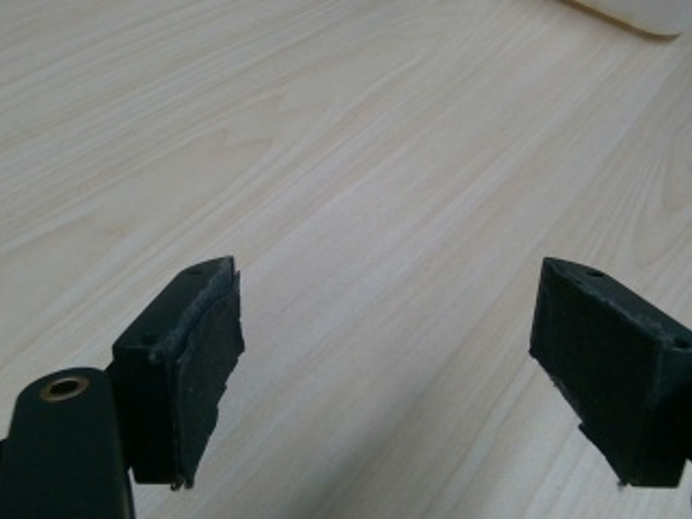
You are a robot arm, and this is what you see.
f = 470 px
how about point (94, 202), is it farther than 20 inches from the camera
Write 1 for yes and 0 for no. 0
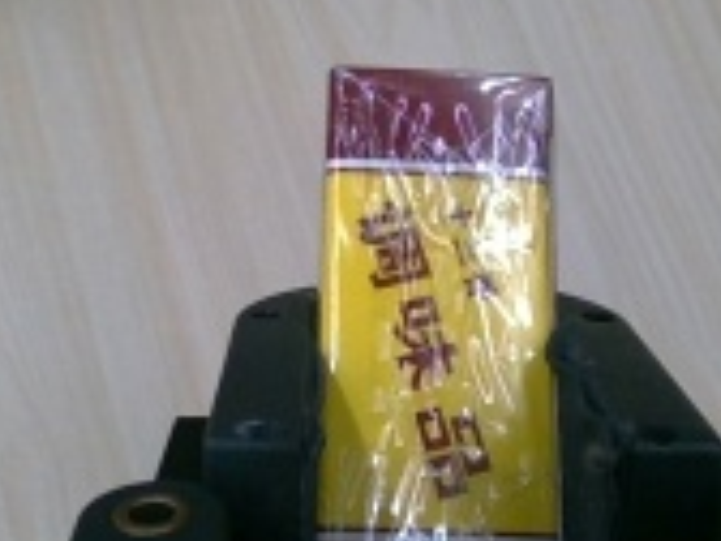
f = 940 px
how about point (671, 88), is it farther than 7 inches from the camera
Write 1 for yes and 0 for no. 1
